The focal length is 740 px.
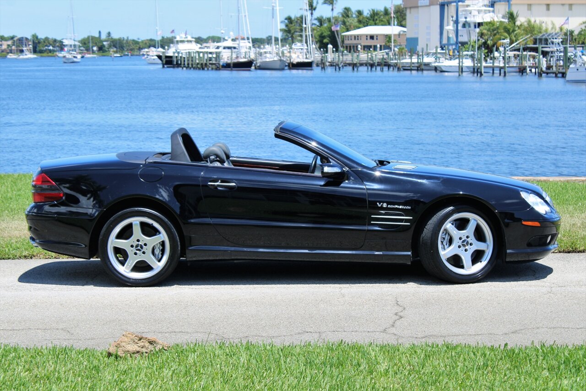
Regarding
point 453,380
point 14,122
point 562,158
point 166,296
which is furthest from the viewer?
point 14,122

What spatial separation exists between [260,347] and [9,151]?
25836 mm

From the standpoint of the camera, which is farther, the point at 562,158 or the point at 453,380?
the point at 562,158

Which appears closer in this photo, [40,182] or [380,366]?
[380,366]

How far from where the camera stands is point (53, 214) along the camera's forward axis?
6.35 metres

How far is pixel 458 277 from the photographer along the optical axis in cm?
632

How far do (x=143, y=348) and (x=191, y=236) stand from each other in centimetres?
193

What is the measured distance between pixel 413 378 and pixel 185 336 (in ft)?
5.60

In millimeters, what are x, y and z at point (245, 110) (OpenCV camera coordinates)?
(-3102, -5506, 47781)

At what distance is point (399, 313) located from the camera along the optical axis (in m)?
5.54

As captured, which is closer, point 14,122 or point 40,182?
point 40,182

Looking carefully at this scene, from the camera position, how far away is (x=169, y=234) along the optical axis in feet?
20.4

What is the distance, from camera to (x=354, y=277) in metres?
6.68

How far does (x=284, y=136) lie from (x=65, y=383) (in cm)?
316

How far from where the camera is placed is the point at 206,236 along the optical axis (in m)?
6.29

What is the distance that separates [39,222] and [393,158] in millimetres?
18875

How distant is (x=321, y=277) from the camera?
6680 mm

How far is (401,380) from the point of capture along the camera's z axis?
157 inches

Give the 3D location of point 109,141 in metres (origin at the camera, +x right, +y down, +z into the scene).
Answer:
(-7.71, -2.28, 30.98)

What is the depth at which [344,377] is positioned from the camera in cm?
402

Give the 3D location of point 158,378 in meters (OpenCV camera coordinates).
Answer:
(-0.73, 0.99, 3.98)

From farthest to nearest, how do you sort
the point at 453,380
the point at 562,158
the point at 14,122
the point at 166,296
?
the point at 14,122 → the point at 562,158 → the point at 166,296 → the point at 453,380

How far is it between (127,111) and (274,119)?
1189 centimetres
